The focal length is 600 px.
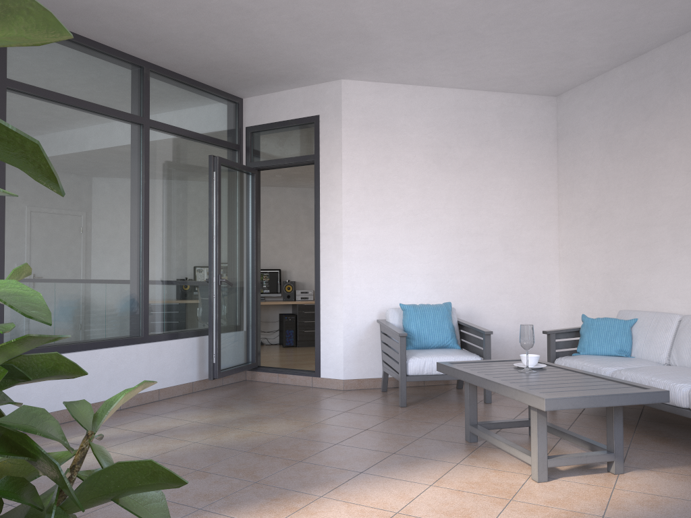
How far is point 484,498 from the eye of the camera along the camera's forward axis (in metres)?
2.82

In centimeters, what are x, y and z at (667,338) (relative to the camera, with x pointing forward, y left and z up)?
(442, -237, -59)

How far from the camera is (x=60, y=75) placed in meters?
4.43

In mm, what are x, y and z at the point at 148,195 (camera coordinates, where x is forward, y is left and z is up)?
(5090, 1679, 537)

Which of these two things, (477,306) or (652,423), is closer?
(652,423)

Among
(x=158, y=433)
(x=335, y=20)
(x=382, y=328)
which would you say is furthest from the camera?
(x=382, y=328)

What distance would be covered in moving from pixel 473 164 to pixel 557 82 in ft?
3.58

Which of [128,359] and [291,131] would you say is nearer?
[128,359]

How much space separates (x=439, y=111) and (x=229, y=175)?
2.13 meters

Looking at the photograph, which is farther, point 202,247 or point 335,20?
point 202,247

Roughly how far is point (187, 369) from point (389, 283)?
79.4 inches

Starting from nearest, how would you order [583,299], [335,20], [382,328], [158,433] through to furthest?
[158,433] < [335,20] < [382,328] < [583,299]

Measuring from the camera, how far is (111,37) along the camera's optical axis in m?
4.60

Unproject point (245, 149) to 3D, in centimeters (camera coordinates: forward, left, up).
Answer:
(617, 103, 113)

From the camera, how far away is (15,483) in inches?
9.0

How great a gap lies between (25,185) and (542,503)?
3.82 meters

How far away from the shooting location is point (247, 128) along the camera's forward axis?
6162 mm

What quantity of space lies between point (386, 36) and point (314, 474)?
3236mm

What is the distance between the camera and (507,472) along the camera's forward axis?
10.5 feet

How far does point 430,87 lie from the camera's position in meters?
5.83

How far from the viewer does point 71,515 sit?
270 mm

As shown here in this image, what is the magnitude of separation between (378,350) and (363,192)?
1.49 metres

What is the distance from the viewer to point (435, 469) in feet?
10.7
